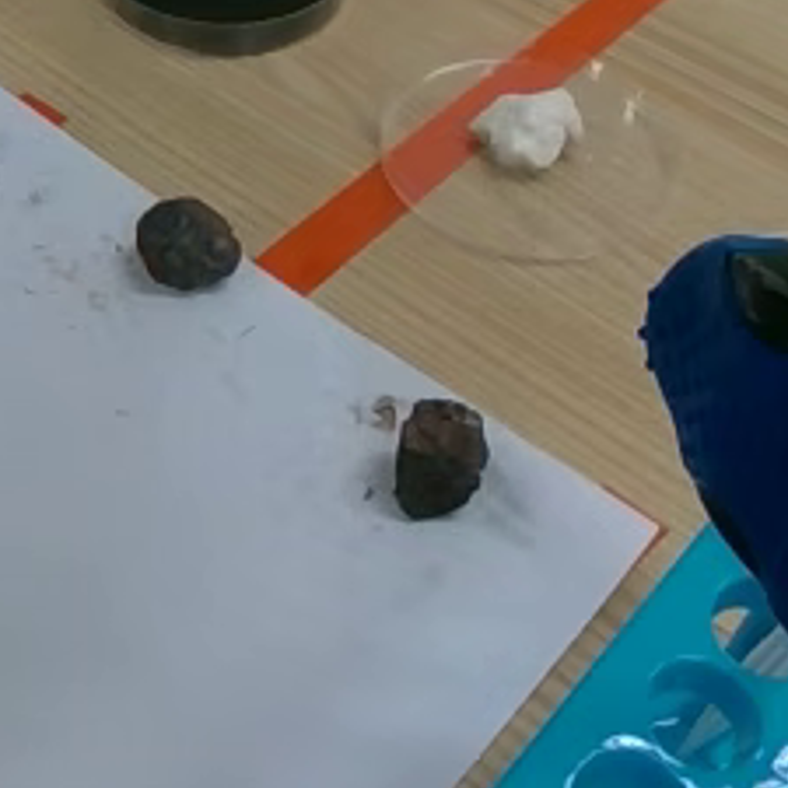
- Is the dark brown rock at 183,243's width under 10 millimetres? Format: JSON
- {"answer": false}
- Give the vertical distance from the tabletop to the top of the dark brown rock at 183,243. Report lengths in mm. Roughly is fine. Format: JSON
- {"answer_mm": 19}
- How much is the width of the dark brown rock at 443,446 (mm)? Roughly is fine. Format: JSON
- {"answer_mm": 22}
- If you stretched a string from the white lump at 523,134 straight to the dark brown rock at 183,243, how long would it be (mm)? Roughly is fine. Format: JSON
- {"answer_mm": 116}
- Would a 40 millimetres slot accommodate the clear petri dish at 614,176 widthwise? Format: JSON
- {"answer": false}
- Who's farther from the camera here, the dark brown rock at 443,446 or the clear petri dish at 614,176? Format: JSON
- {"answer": "clear petri dish"}
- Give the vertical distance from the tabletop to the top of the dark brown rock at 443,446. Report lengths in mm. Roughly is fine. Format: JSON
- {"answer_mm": 19}
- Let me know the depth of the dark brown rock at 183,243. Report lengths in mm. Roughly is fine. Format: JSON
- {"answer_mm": 381}
